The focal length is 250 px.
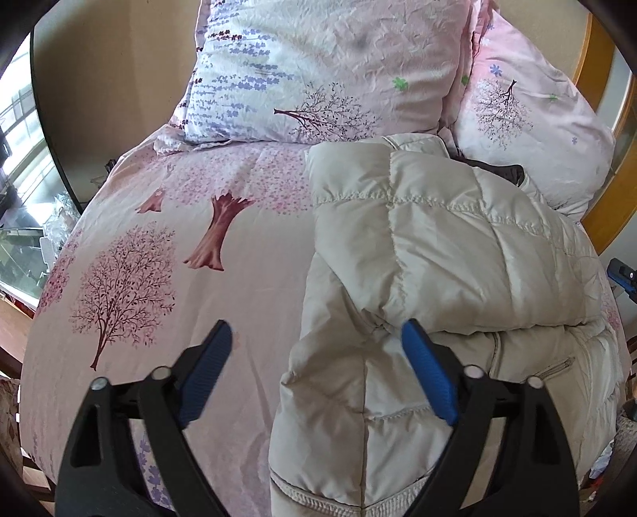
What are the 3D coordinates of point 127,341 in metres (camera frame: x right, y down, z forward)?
(-0.155, 0.067, 0.146)

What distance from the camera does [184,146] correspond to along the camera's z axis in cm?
29.6

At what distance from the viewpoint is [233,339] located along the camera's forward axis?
0.167m

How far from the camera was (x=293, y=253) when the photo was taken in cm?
22.0

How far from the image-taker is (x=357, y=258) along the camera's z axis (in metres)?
0.158

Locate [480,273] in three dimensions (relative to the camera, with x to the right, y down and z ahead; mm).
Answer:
(115, 10, 145)

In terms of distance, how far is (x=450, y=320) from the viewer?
140 mm

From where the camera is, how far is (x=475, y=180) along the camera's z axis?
0.200 meters

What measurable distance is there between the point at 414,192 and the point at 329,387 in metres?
0.161

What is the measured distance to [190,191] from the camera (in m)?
0.253

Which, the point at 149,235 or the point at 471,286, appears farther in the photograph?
the point at 149,235

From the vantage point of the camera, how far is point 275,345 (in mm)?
169

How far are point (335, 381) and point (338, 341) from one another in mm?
25

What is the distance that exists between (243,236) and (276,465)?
19.1 cm

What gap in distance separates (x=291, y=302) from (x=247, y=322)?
3.9cm

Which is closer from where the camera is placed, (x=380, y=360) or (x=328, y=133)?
(x=380, y=360)

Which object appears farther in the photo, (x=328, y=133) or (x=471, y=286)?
(x=328, y=133)
